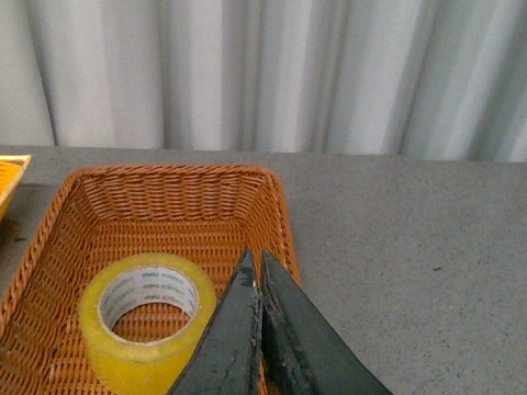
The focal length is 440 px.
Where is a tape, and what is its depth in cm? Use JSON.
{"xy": [136, 370], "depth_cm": 31.2}
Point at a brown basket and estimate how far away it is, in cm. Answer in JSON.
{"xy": [110, 214], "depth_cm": 51.7}
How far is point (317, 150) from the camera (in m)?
0.72
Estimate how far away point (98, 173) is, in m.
0.51
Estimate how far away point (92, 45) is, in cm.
60.2
